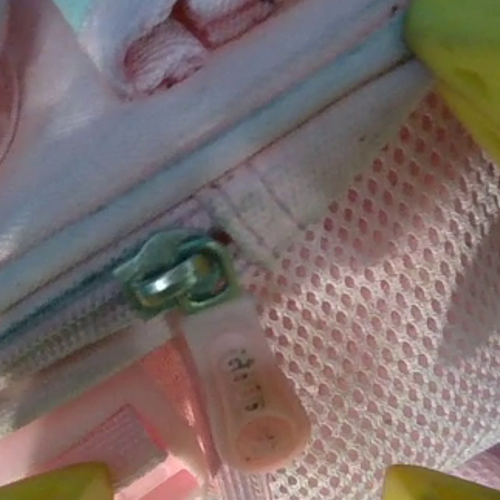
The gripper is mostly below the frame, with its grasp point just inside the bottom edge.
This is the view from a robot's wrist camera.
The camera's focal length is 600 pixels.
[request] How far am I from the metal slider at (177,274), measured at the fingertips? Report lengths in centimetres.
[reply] 4
